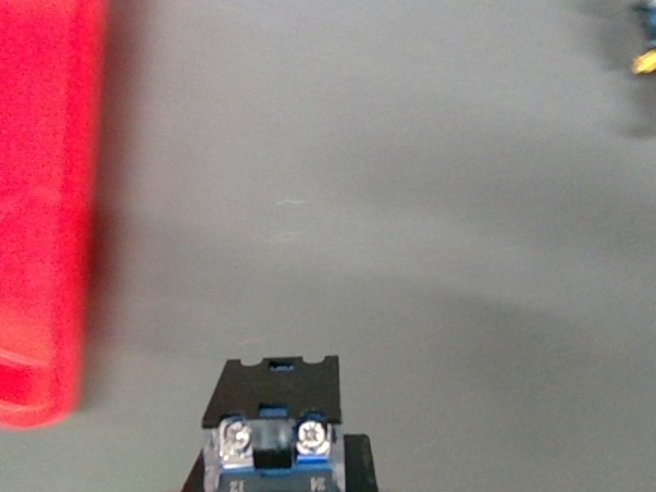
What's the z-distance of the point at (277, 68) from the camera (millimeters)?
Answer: 250
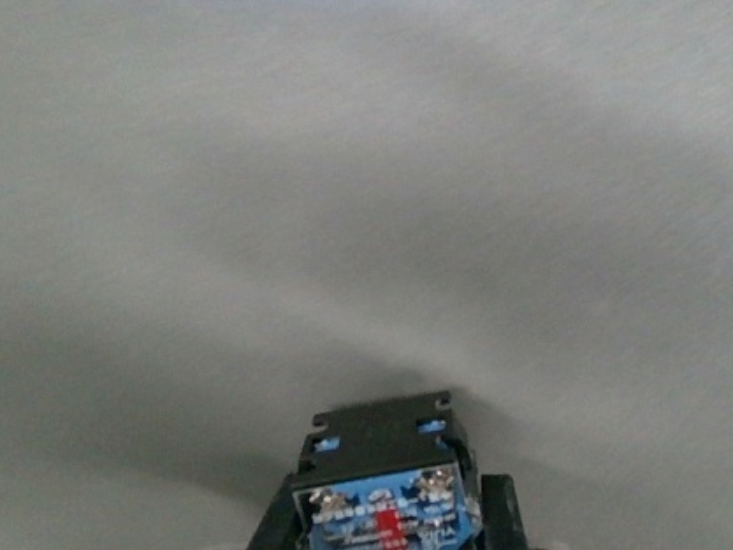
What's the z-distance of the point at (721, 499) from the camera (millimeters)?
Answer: 160
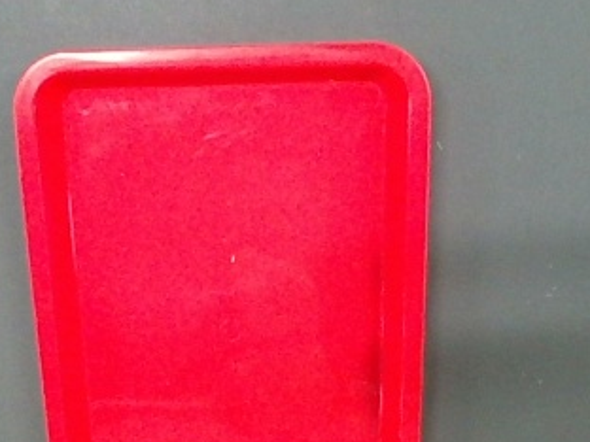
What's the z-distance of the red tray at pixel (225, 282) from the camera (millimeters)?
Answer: 512
